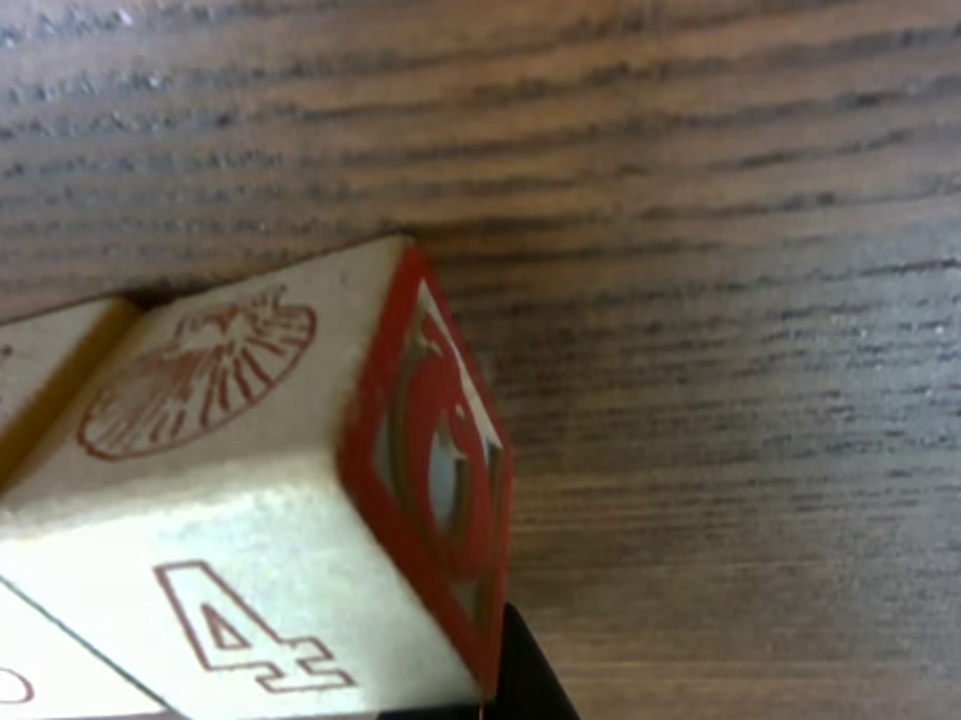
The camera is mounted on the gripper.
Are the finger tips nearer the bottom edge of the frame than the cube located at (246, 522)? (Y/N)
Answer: Y
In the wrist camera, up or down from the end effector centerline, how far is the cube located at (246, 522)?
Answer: 4.4 cm up
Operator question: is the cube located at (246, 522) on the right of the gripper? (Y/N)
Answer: N
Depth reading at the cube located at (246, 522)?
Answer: About 4.5 cm
